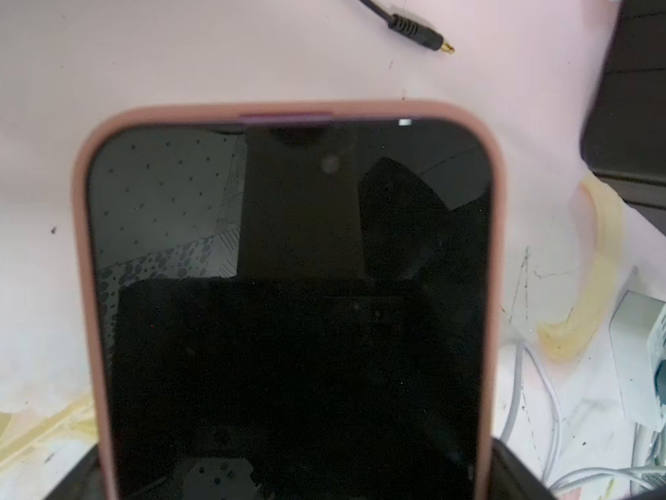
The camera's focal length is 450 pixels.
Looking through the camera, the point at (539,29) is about 28.5 cm away.
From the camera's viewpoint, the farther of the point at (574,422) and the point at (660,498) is the point at (574,422).
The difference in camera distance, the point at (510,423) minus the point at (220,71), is 20.0 cm.
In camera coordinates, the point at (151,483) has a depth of 8.1 cm.
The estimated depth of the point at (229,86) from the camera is 16.3 cm.
